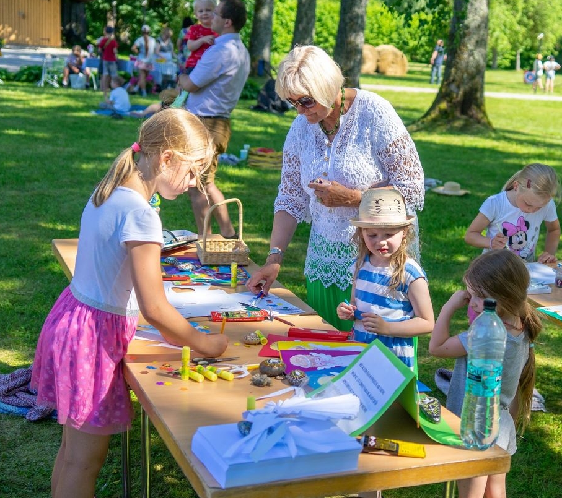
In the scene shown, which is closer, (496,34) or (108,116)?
(108,116)

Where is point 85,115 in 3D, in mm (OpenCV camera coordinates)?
(-3633, -2480, 14245)

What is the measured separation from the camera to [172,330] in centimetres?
241

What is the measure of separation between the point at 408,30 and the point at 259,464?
45778 mm

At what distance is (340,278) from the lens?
335cm

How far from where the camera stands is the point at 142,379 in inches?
92.8

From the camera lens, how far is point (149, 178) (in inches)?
98.4

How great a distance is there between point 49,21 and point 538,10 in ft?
101

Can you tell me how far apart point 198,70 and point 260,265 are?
1.68 metres

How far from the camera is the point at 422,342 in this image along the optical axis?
17.6 feet

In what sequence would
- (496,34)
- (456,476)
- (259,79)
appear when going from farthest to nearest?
(496,34) > (259,79) > (456,476)

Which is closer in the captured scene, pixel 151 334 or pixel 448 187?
pixel 151 334

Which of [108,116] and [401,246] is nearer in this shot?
[401,246]

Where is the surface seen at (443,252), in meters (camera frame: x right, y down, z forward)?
(1.51, 0.03, 7.28)

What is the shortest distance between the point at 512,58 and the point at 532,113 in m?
38.7

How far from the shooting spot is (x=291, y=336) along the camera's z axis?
2788mm

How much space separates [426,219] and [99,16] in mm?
30026

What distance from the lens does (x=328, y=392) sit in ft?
7.18

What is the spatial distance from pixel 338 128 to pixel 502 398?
1.27 m

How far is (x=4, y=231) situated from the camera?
7.11 metres

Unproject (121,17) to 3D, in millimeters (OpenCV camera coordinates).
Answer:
(-7173, -10424, 34456)

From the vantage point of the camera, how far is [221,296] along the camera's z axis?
10.7 ft

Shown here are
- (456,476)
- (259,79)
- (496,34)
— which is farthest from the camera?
(496,34)
